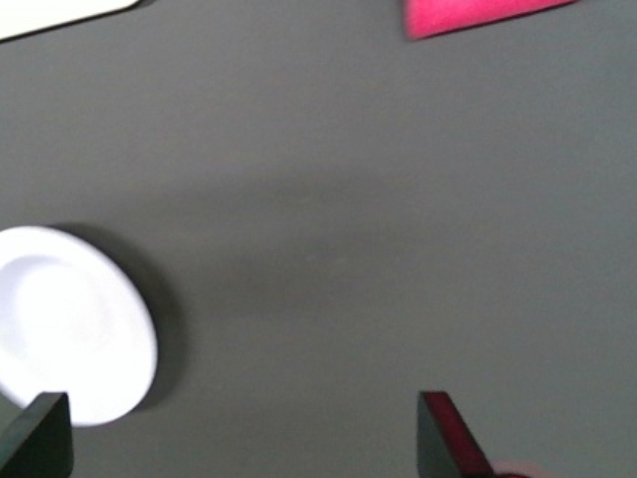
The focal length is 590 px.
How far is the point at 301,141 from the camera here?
0.482 metres

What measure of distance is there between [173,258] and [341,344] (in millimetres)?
174

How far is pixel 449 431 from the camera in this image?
131mm

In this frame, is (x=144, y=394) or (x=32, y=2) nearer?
(x=32, y=2)

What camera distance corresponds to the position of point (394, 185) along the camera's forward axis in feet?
1.578

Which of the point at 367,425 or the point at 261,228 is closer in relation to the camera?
the point at 261,228

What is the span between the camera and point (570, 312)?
19.41 inches

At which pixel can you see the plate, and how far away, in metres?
(55,322), 0.600 metres

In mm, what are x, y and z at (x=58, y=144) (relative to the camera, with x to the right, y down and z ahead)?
(-242, -88, 529)

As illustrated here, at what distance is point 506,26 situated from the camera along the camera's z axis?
0.422 m

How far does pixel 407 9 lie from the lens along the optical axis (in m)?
0.429

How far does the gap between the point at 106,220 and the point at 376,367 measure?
0.941 feet

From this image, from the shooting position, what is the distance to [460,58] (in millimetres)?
436

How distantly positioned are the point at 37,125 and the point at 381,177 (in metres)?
0.320

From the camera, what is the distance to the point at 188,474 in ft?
2.131

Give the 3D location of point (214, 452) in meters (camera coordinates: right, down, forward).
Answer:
(-0.110, 0.225, 0.630)

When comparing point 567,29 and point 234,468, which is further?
point 234,468

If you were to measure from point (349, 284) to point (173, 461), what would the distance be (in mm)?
302
